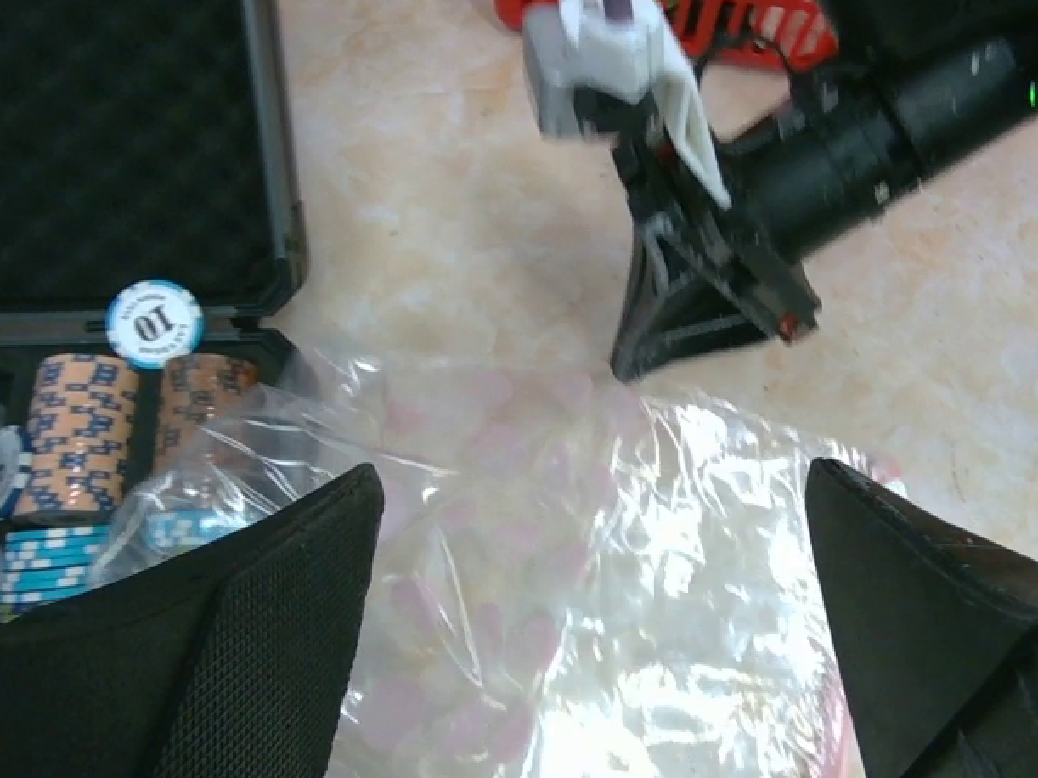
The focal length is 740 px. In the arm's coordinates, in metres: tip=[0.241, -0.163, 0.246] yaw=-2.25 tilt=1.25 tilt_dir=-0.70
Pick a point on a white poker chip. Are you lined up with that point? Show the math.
White poker chip: pixel (2, 467)
Going straight down, the gripper lands at: (559, 596)
Error right in the image ≈ -0.231 m
Error up in the image ≈ 0.040 m
Image right, in the arm's axes = (cos(yaw), sin(yaw)) = (cos(-2.25), sin(-2.25)) = (-0.628, -0.778)
Image up, in the arm's axes = (-sin(yaw), cos(yaw)) = (0.778, -0.628)
Move = error right × image right + error up × image up = -0.231 × (-0.628, -0.778) + 0.040 × (0.778, -0.628) = (0.176, 0.155) m
New position = tip + move = (0.241, -0.163) + (0.176, 0.155) = (0.417, -0.008) m
Length of the move = √(0.176² + 0.155²) = 0.235 m
Lined up (within 0.02 m)? 0.235 ≥ 0.02, so no
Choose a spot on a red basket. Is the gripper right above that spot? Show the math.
Red basket: pixel (778, 9)
Going straight down, the gripper lands at: (559, 596)
Error right in the image ≈ 0.121 m
Error up in the image ≈ 0.337 m
Image right, in the arm's axes = (cos(yaw), sin(yaw)) = (cos(-2.25), sin(-2.25)) = (-0.628, -0.778)
Image up, in the arm's axes = (-sin(yaw), cos(yaw)) = (0.778, -0.628)
Move = error right × image right + error up × image up = 0.121 × (-0.628, -0.778) + 0.337 × (0.778, -0.628) = (0.186, -0.306) m
New position = tip + move = (0.241, -0.163) + (0.186, -0.306) = (0.427, -0.469) m
Length of the move = √(0.186² + (-0.306)²) = 0.358 m
Lined up (within 0.02 m)? 0.358 ≥ 0.02, so no
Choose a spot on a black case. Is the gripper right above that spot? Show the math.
Black case: pixel (78, 136)
Going straight down, the gripper lands at: (559, 596)
Error right in the image ≈ -0.221 m
Error up in the image ≈ 0.181 m
Image right, in the arm's axes = (cos(yaw), sin(yaw)) = (cos(-2.25), sin(-2.25)) = (-0.628, -0.778)
Image up, in the arm's axes = (-sin(yaw), cos(yaw)) = (0.778, -0.628)
Move = error right × image right + error up × image up = -0.221 × (-0.628, -0.778) + 0.181 × (0.778, -0.628) = (0.280, 0.058) m
New position = tip + move = (0.241, -0.163) + (0.280, 0.058) = (0.521, -0.105) m
Length of the move = √(0.280² + 0.058²) = 0.286 m
Lined up (within 0.02 m)? 0.286 ≥ 0.02, so no
